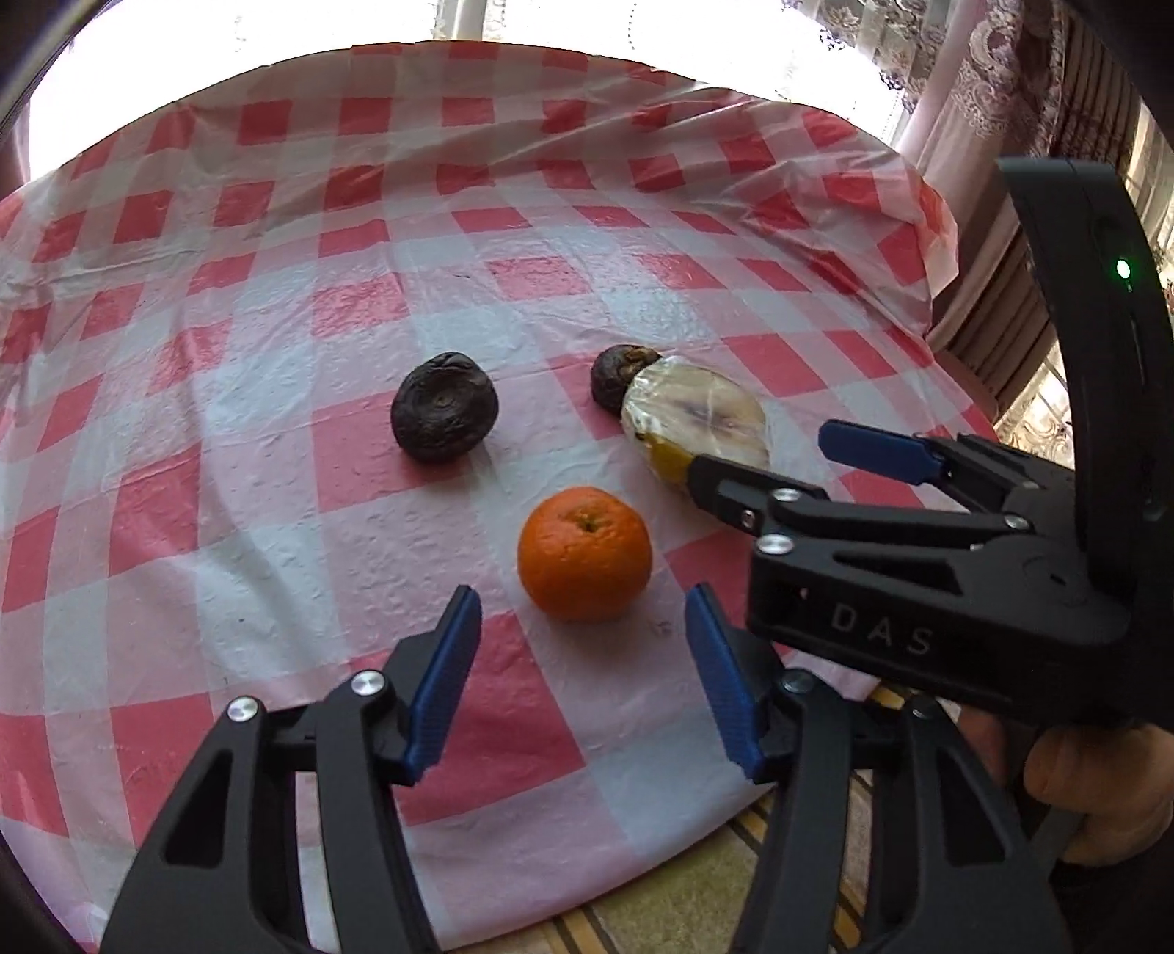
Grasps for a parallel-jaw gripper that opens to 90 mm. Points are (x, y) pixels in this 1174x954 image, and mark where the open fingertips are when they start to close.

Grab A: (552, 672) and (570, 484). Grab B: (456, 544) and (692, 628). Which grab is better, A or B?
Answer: A

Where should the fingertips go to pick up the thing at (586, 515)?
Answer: [[488, 569], [663, 575]]

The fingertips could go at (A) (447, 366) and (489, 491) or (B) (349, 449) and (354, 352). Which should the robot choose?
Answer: A

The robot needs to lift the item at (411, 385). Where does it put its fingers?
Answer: [[365, 434], [525, 418]]

